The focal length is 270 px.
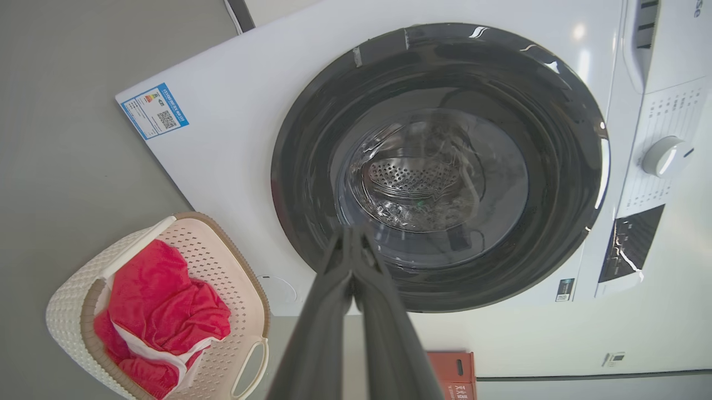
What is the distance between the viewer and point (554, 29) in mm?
366

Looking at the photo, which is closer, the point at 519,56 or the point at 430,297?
the point at 519,56

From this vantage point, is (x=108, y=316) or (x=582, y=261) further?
(x=582, y=261)

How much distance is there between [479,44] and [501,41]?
0.028 m

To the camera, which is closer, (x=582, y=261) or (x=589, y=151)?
(x=589, y=151)

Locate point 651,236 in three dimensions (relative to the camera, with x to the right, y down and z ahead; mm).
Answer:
(594, 51, 518)

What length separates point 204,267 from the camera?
571 mm

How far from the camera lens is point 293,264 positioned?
68.2 centimetres

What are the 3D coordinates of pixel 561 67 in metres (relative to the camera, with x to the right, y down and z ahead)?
(0.288, -0.201, 0.368)

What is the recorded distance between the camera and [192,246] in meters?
0.530

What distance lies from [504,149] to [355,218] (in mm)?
302

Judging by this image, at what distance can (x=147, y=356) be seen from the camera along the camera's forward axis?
40.7 cm

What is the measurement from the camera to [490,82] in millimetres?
371

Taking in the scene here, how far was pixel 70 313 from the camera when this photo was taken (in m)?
0.324

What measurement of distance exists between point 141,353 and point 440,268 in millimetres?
553

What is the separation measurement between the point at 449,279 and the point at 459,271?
0.026 m

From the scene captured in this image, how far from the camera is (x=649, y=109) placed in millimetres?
403

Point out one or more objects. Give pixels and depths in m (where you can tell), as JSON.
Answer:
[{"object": "basket", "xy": [220, 261], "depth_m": 0.565}, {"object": "red crate", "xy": [453, 375]}]
